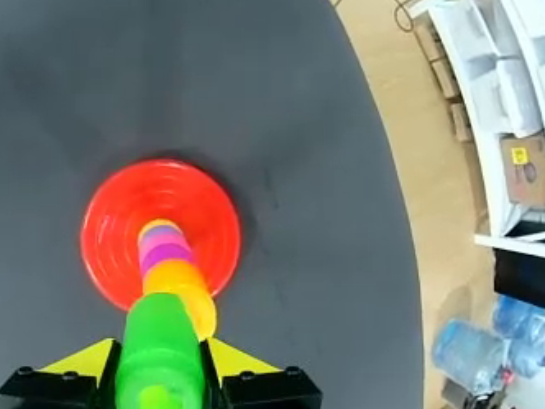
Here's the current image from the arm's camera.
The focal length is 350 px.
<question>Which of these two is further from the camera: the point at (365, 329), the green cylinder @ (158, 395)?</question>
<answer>The point at (365, 329)</answer>
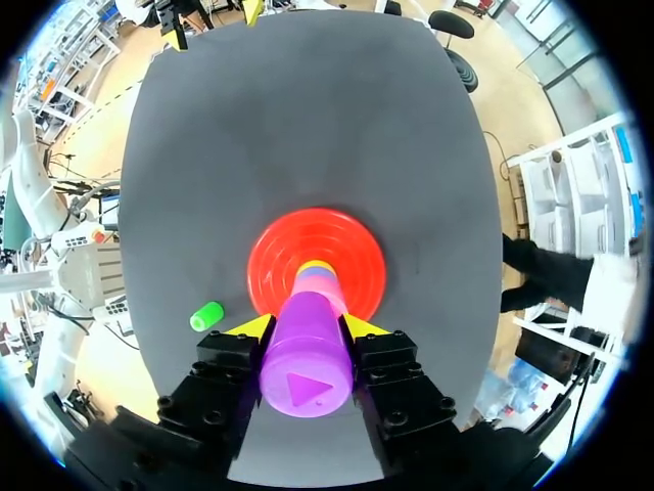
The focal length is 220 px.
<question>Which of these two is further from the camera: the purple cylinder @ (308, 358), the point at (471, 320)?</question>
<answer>The point at (471, 320)</answer>
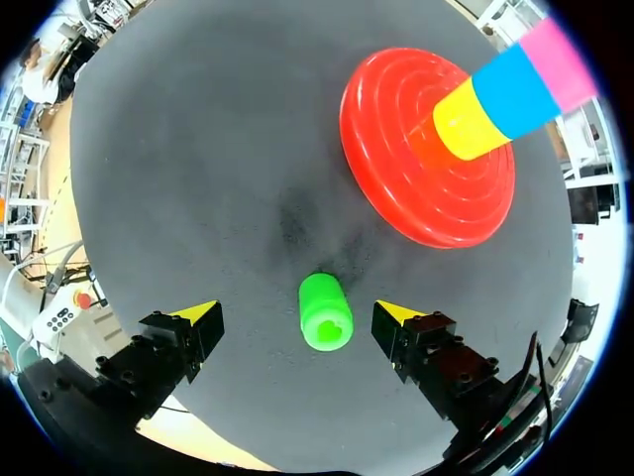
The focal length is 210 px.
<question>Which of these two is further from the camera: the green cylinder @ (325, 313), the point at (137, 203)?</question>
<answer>The point at (137, 203)</answer>
